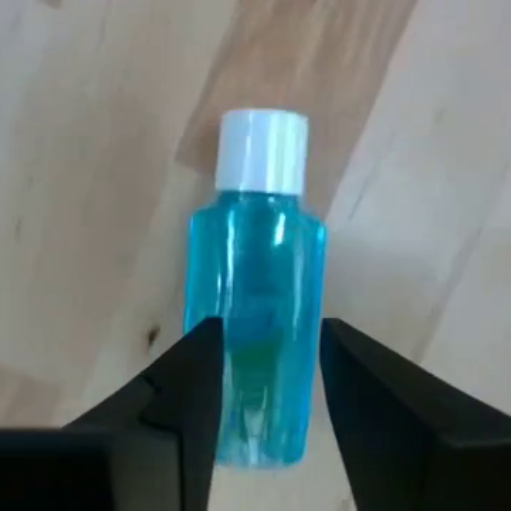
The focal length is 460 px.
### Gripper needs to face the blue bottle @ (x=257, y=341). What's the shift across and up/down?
0.4 cm to the left and 0.3 cm down

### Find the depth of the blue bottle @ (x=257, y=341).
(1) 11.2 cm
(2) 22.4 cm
1

